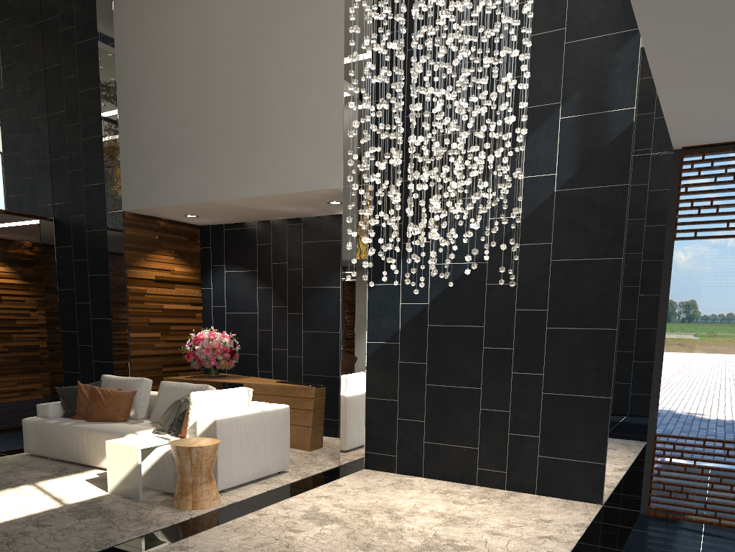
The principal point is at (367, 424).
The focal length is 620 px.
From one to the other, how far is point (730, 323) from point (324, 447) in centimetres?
440

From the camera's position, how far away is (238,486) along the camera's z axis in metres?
5.62

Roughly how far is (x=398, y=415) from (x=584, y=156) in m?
2.75

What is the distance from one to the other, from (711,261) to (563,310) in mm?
1120

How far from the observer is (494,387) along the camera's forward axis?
558 centimetres

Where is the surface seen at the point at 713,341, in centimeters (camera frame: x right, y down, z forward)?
(262, -63, 468)

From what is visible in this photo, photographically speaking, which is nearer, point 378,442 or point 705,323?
point 705,323

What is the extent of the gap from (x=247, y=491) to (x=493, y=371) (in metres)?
2.44

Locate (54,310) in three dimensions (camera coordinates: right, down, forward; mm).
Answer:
(-4331, -1584, 8555)

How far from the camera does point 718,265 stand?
15.1 ft

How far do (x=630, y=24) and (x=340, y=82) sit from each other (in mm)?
2587

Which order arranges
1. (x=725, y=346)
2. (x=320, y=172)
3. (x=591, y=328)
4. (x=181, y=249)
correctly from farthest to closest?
(x=181, y=249) > (x=320, y=172) > (x=591, y=328) > (x=725, y=346)

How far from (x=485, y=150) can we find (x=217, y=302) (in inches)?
185

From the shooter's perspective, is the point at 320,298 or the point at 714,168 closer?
the point at 714,168

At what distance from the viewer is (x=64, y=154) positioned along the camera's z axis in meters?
8.03

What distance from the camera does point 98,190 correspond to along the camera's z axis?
25.6 ft

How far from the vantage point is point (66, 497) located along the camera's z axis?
17.0 feet

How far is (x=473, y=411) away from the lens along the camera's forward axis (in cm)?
571

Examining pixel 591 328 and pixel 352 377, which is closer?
pixel 591 328

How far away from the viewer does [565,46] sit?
4917 mm

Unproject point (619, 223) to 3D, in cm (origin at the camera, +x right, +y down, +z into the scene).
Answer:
(199, -159, 490)

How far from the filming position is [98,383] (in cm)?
673

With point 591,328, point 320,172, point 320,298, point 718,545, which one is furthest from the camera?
point 320,298
